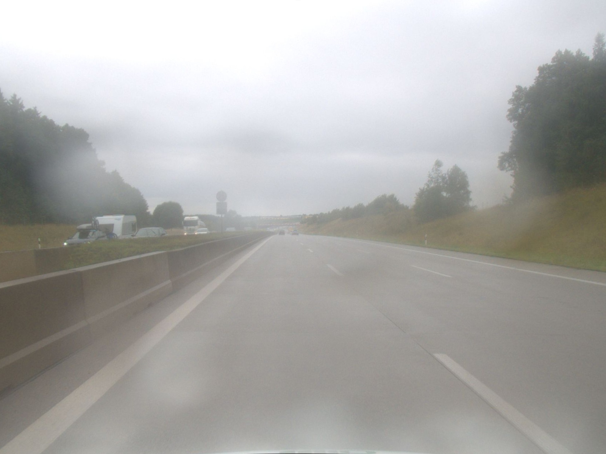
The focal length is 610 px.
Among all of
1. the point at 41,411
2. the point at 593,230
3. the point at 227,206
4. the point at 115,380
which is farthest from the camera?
the point at 227,206

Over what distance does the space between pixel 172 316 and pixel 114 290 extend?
125 cm

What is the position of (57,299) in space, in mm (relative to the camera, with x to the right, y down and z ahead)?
(-2765, 780, 6858)

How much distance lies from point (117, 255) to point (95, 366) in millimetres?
9486

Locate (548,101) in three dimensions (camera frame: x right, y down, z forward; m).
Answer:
(29.82, -14.47, 74.48)

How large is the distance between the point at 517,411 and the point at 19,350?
4579 millimetres

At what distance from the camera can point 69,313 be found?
7064mm

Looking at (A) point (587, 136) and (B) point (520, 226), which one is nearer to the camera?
(B) point (520, 226)

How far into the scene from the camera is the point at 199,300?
41.1 ft

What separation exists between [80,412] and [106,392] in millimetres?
545

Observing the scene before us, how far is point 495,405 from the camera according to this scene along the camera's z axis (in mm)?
5636

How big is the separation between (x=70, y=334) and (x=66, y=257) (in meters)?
9.00

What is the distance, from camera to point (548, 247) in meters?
36.1

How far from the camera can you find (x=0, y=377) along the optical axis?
523 cm

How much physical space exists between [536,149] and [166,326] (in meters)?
67.5

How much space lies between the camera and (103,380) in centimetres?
615

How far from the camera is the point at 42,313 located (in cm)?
635

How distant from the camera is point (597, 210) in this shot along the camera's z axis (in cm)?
4047

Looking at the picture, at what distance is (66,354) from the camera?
7148 millimetres

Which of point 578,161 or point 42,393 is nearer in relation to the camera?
point 42,393

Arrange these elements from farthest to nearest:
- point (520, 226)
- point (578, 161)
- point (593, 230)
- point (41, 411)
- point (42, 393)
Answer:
point (578, 161), point (520, 226), point (593, 230), point (42, 393), point (41, 411)

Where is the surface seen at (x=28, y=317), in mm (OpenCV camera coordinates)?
(-2750, 863, 6100)

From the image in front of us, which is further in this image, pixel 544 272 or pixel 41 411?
pixel 544 272
